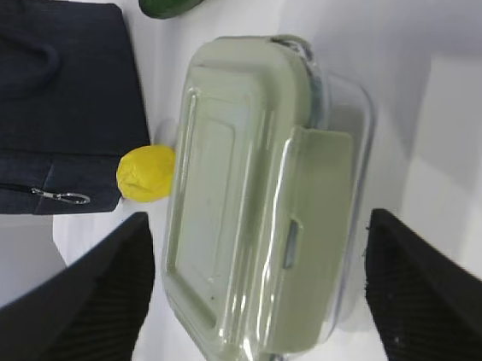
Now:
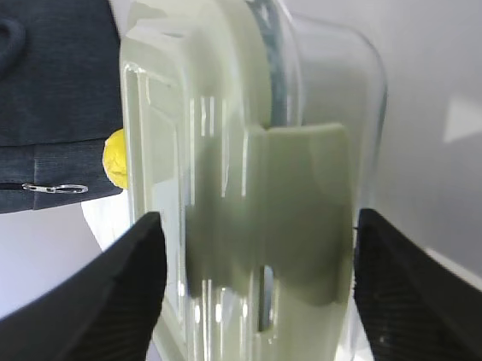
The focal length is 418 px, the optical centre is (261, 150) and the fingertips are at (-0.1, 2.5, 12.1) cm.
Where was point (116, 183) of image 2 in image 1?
[126, 195]
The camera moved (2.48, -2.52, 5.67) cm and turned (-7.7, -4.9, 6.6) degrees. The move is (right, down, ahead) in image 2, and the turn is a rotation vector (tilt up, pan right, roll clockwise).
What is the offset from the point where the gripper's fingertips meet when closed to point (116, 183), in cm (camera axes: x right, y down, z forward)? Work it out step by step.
In image 1: (126, 195)
Lens distortion: small
Without the rotation = (126, 195) rotated by (7.7, 4.9, -6.6) degrees = (168, 151)
Parallax in x = 168 - 116 = 52 px
Pixels from centre = 168 - 261 = -93 px
Depth = (focal length * move right - pixels from centre * move ahead) / parallax = (418 * 2.48 - (-93) * 5.67) / 52 = (1036.64 - (-527.31)) / 52 = 1563.95 / 52 = 30.1 cm
Right of the camera = (x - centre x) * depth / focal length = (116 - 261) * 30.1 / 418 = -10.4 cm
Down from the camera = (y - centre y) * depth / focal length = (183 - 150) * 30.1 / 418 = 2.4 cm
Offset = (right, down, depth) - fingertips = (-10.4, 2.4, 30.1) - (-0.1, 2.5, 12.1) = (-10.3, -0.1, 18.0) cm
Between the fingers? no
